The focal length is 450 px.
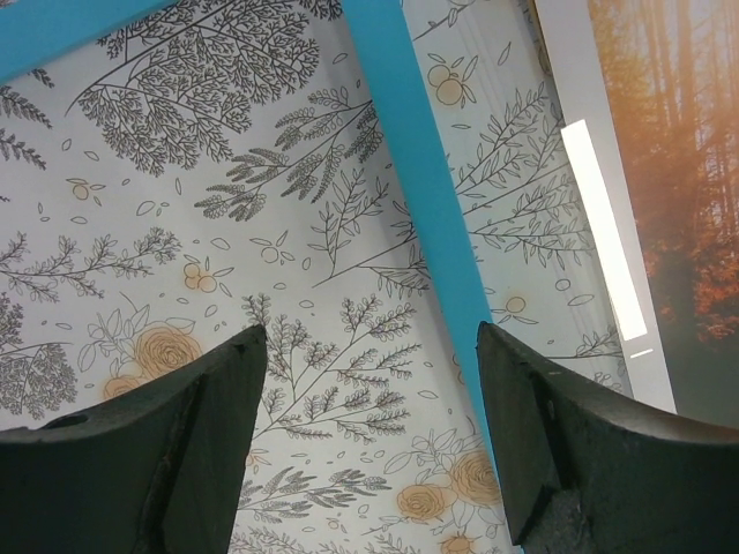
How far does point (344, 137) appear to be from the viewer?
0.624 ft

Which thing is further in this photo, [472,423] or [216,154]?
[472,423]

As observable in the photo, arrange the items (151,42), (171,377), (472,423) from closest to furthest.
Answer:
(171,377)
(151,42)
(472,423)

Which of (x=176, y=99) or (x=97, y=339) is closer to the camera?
(x=176, y=99)

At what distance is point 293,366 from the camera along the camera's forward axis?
232 millimetres

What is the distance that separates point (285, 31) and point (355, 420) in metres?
0.186

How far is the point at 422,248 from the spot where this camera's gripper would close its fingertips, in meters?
0.063

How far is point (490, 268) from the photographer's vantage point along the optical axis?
0.203m

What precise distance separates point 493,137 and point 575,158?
0.110ft

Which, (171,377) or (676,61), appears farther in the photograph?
(676,61)

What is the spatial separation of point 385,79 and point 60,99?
0.475ft

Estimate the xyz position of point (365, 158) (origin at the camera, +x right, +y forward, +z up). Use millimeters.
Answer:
(-5, 192, 51)

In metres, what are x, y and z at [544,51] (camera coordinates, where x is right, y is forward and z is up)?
(0.064, 0.171, 0.086)

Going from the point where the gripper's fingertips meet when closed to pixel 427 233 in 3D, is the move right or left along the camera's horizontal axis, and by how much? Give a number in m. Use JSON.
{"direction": "right", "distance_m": 0.024}

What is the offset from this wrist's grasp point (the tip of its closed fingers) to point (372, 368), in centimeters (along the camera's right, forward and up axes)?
(0.0, 7.9, -2.6)

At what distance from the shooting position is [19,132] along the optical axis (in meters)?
0.205

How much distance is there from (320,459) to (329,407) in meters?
0.036

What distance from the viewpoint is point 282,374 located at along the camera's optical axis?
235 millimetres

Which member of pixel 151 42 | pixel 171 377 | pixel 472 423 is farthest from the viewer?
pixel 472 423

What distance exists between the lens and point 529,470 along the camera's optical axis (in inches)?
3.93

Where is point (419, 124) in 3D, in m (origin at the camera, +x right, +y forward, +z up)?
(0.017, 0.176, 0.060)

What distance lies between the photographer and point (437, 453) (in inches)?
9.53

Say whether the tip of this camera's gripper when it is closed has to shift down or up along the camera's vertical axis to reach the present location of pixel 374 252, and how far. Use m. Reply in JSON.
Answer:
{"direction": "up", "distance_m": 0.032}

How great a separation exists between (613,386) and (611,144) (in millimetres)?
115

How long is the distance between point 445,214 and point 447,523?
182 mm

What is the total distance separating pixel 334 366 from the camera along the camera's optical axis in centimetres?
23.0

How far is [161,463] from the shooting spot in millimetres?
76
